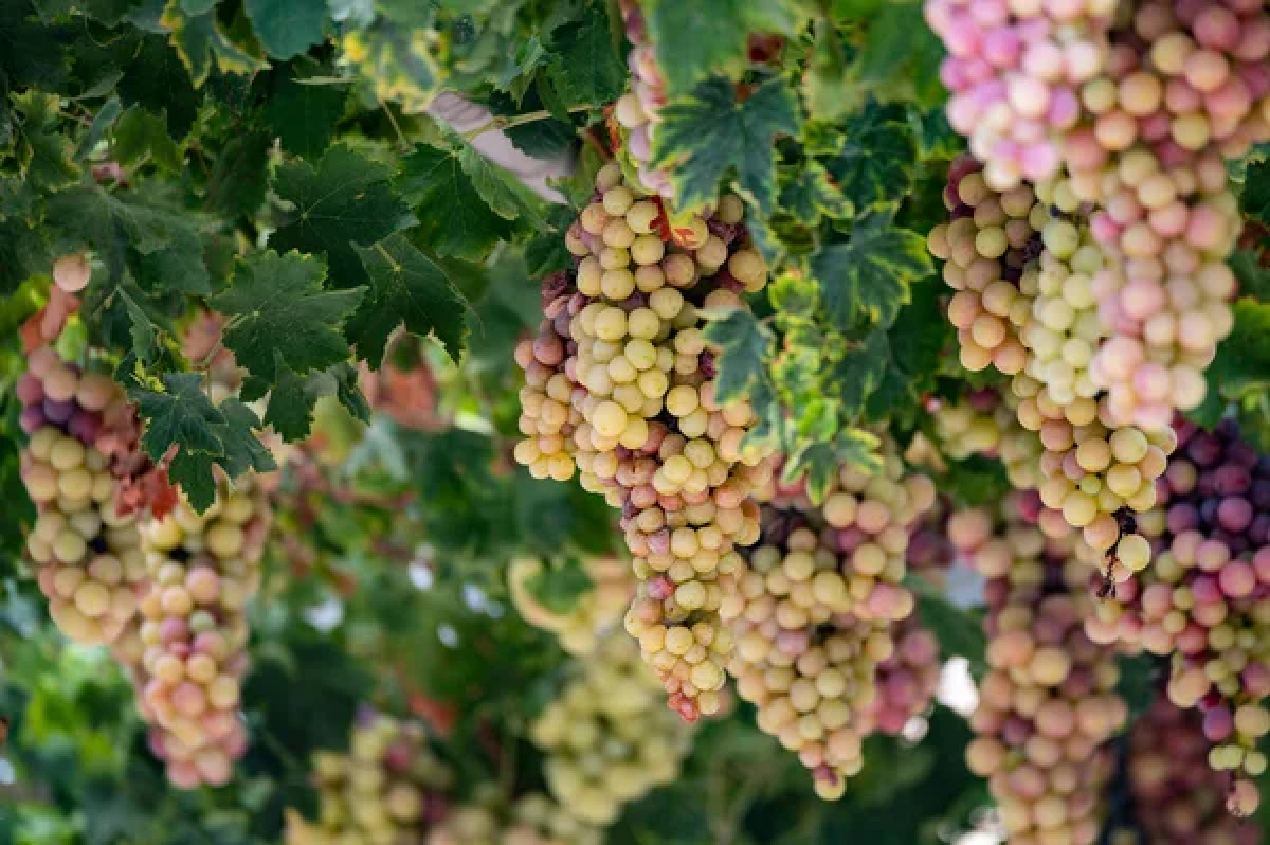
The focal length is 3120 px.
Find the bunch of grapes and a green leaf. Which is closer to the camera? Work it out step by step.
Bunch of grapes: pixel (652, 414), depth ≈ 148.9 cm
Green leaf: pixel (284, 314), depth ≈ 163.9 cm
Compare the depths: 148.9 < 163.9
Closer to the camera: bunch of grapes
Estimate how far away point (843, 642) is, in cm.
176.8
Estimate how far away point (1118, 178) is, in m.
1.313
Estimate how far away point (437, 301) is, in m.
1.692
